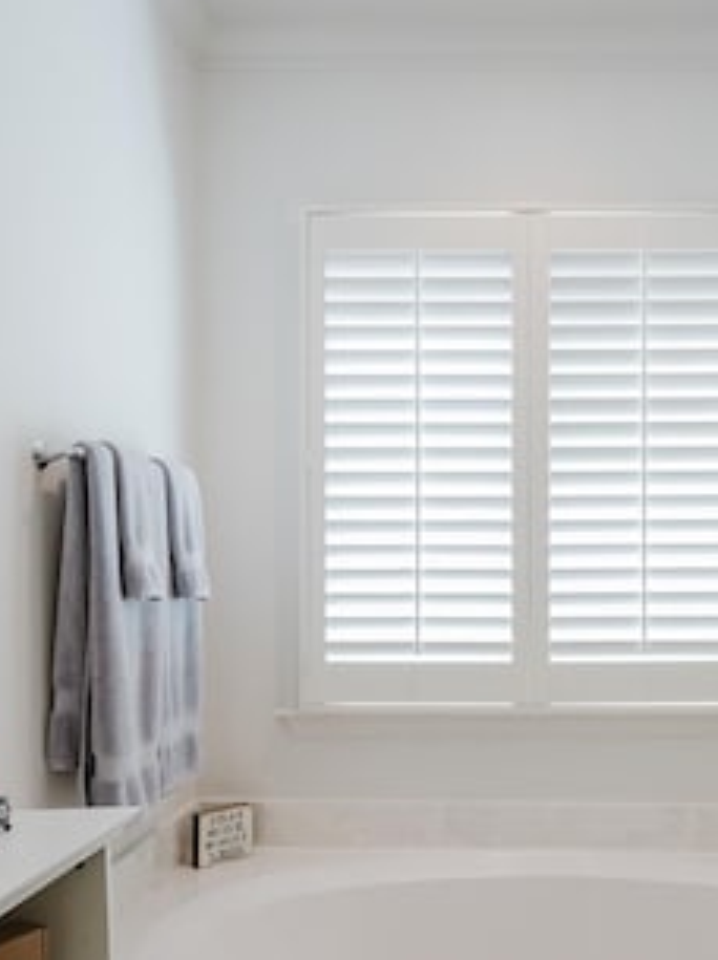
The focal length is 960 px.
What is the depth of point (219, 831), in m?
2.428
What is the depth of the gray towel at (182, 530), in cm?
204.7
